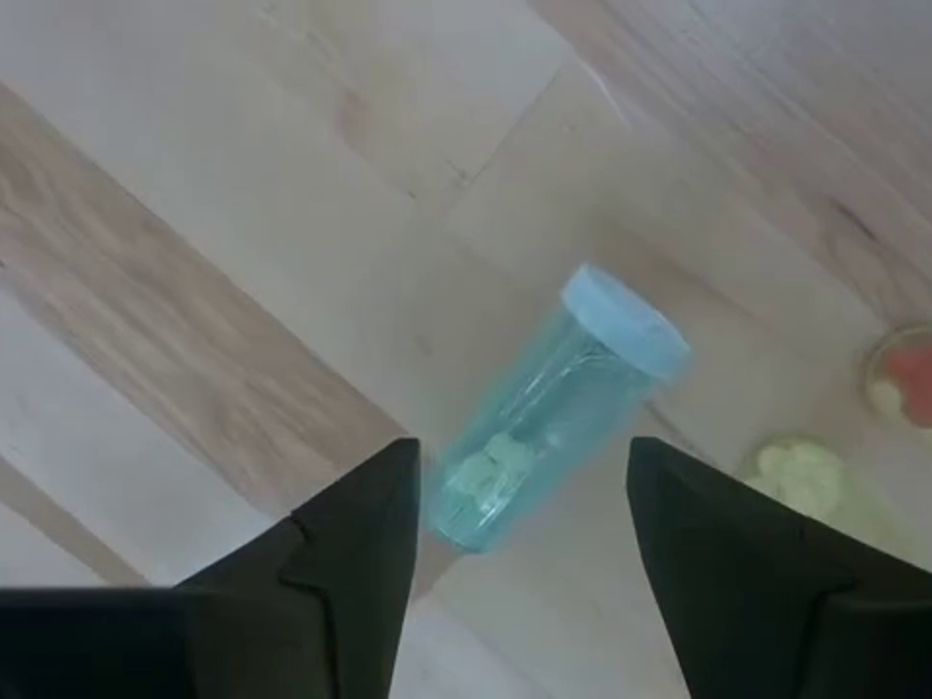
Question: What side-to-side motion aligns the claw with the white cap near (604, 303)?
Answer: right 1.7 cm

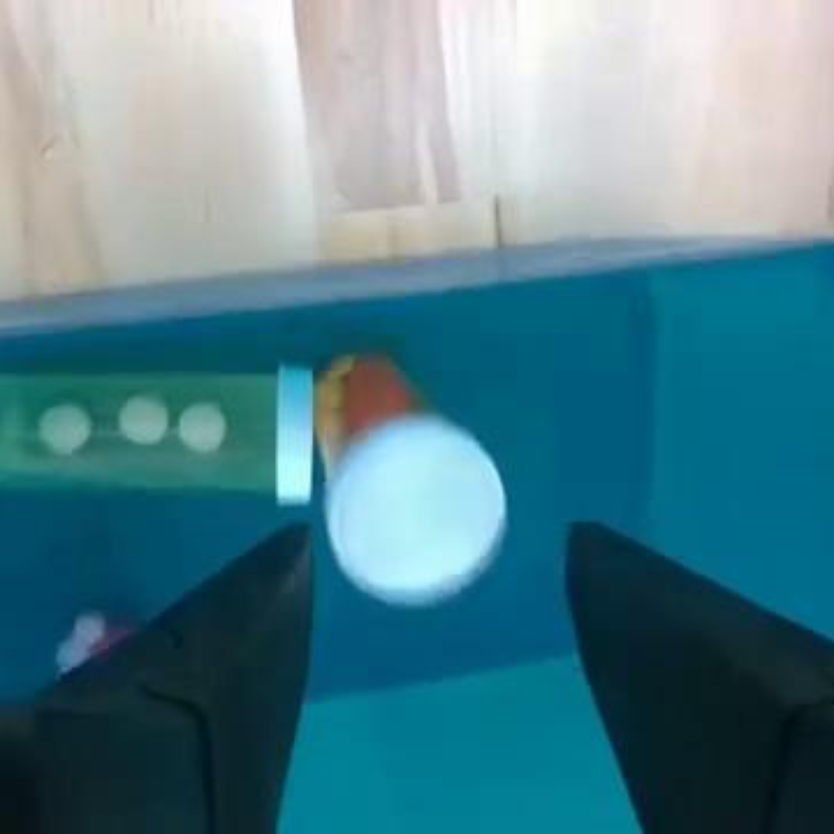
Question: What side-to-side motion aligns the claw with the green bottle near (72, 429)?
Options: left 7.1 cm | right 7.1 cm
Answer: left 7.1 cm

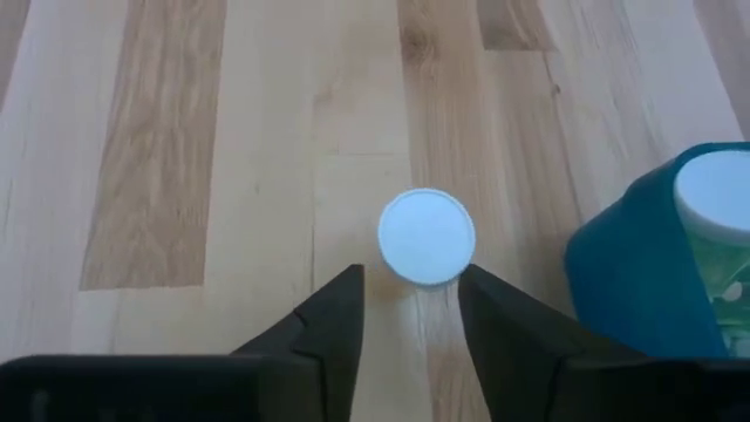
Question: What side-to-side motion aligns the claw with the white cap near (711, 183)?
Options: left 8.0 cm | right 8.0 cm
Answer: right 8.0 cm

